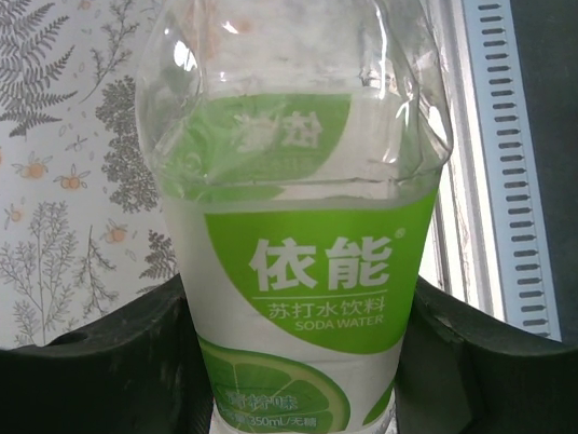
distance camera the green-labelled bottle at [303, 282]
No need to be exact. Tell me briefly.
Maybe 0.08 m.
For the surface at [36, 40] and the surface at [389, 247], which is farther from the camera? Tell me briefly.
My answer is the surface at [36, 40].
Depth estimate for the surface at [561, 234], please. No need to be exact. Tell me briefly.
It's 0.33 m away.
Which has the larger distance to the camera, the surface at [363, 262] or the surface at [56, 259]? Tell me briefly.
The surface at [56, 259] lies farther out.
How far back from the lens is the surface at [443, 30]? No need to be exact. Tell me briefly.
0.35 m from the camera.
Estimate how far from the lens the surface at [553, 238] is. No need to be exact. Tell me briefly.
The camera is 0.33 m from the surface at [553, 238].
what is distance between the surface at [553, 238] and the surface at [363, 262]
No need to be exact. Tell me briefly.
Looks like 0.32 m.
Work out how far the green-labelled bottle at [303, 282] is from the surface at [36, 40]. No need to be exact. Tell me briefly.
Looks like 0.42 m.
